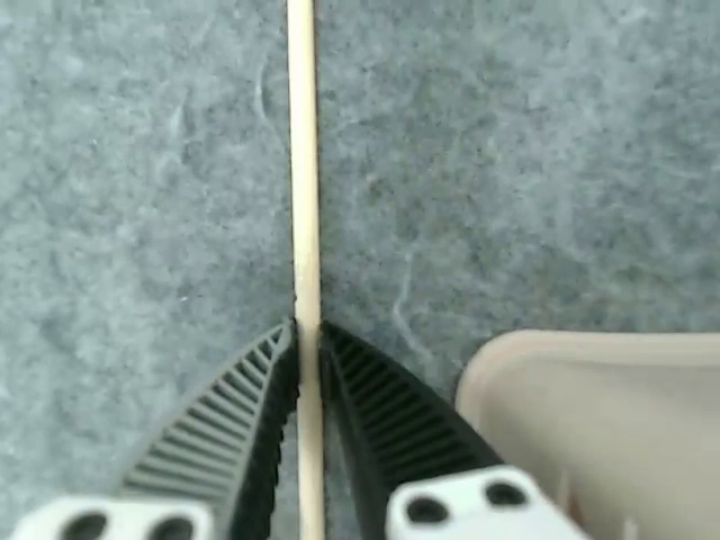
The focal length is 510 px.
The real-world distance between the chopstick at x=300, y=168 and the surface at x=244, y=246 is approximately 2.4 centimetres.
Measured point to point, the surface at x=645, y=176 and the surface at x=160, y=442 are 13.3 centimetres apart.
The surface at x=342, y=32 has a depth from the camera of 12.8 centimetres.
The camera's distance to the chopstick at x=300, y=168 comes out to 12.7 centimetres.
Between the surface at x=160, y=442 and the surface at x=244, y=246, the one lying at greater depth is the surface at x=244, y=246.
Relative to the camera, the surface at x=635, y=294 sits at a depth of 13.6 centimetres.
